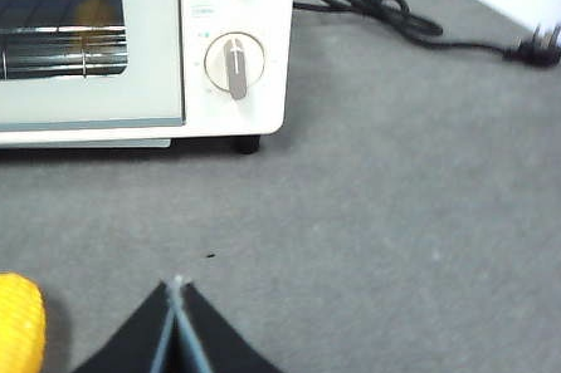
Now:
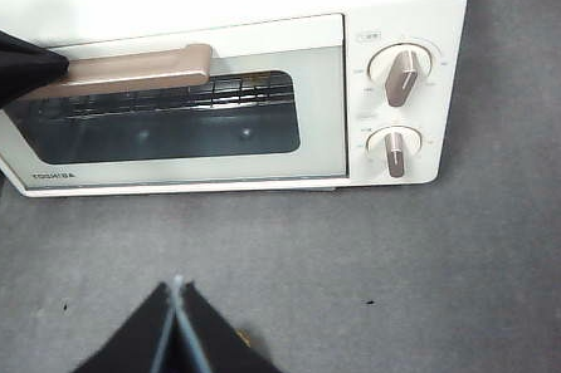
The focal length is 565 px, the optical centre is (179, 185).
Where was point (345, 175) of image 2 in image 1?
[181, 118]
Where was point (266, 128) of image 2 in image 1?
[86, 38]
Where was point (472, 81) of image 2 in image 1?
[311, 85]
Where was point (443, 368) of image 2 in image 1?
[304, 317]
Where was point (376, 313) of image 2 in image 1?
[217, 265]
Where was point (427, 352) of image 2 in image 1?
[282, 301]
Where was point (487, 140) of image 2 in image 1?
[331, 123]
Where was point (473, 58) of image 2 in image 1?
[310, 72]
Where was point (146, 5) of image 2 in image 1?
out of view
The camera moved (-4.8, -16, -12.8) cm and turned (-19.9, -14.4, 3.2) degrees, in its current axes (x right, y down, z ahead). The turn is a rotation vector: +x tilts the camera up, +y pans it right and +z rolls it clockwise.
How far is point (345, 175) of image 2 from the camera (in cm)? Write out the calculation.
Same point in image 1: (181, 118)
Lens distortion: small
Corrected for the turn = (181, 118) rotated by (19.9, 14.4, -3.2) degrees = (326, -111)
Disparity in y = -111 - 175 = -286 px
Pixels from centre = -111 - 185 = -296 px
Depth = (focal length · move down - pixels from centre · move ahead) / disparity = (565 · (-16) - (-296) · (-12.8)) / (-286) = (-9040 - 3788.8) / (-286) = -12828.8 / (-286) = 44.9 cm
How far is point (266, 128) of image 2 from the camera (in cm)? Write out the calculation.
Same point in image 1: (86, 38)
Lens distortion: small
Corrected for the turn = (86, 38) rotated by (19.9, 14.4, -3.2) degrees = (211, -198)
Disparity in y = -198 - 128 = -326 px
Pixels from centre = -198 - 185 = -383 px
Depth = (focal length · move down - pixels from centre · move ahead) / disparity = (565 · (-16) - (-383) · (-12.8)) / (-326) = (-9040 - 4902.4) / (-326) = -13942.4 / (-326) = 42.8 cm
